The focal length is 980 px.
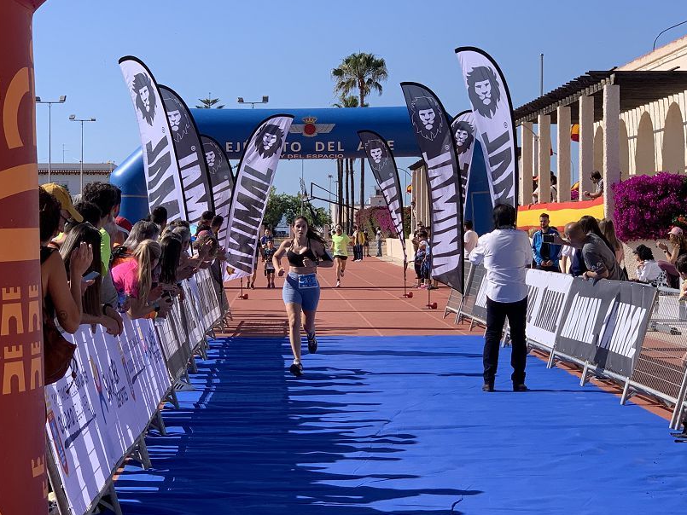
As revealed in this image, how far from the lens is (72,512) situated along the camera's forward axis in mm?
4745

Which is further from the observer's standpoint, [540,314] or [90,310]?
[540,314]

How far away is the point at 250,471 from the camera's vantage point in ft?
22.6

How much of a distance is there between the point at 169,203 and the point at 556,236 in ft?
22.9

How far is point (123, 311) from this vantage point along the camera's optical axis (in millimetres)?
7125

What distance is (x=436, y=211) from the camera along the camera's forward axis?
51.0 ft

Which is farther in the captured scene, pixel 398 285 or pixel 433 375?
pixel 398 285

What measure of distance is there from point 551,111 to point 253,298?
14.3m

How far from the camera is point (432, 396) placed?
394 inches

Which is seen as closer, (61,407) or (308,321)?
(61,407)

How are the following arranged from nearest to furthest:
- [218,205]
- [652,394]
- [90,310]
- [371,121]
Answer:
[90,310]
[652,394]
[218,205]
[371,121]

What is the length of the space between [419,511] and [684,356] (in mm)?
3771

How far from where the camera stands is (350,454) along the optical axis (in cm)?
745

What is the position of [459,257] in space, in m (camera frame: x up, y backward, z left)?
(0.01, -15.12, -1.78)

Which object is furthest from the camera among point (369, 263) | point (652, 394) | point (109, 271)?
point (369, 263)

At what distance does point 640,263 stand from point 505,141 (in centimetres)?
363

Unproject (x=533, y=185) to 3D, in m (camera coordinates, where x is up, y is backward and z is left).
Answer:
(2.88, -39.21, -7.59)

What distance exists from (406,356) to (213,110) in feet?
58.5

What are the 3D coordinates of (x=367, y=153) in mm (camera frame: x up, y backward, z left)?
(2916, -27529, -672)

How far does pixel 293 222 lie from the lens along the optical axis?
11523mm

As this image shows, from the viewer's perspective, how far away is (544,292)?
12864mm

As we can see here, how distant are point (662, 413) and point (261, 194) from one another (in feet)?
33.6

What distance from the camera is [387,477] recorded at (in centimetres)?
674
